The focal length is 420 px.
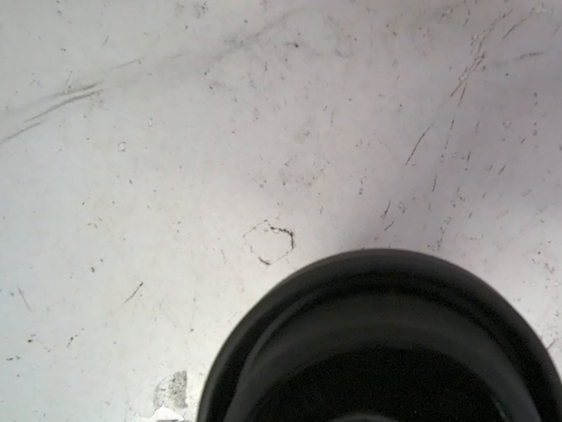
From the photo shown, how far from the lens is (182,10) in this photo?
0.734 feet

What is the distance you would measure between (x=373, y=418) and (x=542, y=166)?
16.5cm

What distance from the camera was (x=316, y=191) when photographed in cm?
21.1

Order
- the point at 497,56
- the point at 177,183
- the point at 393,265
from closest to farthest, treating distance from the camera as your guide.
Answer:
the point at 393,265
the point at 497,56
the point at 177,183

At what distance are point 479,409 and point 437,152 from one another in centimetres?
14.4

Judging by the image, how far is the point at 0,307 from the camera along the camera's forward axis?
24.9 cm

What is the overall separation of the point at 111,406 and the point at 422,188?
18.9 centimetres

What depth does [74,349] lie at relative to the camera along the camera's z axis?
0.792 ft

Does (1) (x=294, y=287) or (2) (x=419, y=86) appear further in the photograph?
(2) (x=419, y=86)

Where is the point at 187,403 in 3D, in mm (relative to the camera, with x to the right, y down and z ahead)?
(-44, 92, 229)

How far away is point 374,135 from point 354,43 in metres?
0.042

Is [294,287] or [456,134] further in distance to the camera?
[456,134]

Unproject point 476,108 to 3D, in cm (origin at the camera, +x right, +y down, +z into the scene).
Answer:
(9.5, -4.7, 19.2)

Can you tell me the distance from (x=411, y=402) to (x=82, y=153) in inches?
8.15

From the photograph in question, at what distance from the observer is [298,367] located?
0.262 feet

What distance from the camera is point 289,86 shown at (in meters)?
0.213

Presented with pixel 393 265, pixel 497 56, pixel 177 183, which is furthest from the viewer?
pixel 177 183

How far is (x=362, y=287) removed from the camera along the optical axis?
3.55 inches

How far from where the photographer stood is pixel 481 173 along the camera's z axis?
0.631 ft

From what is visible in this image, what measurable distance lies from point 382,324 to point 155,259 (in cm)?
17.2

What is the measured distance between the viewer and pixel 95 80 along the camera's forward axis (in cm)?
23.4

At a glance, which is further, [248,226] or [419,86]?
[248,226]

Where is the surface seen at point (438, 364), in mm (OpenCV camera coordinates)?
(30, 27, 75)
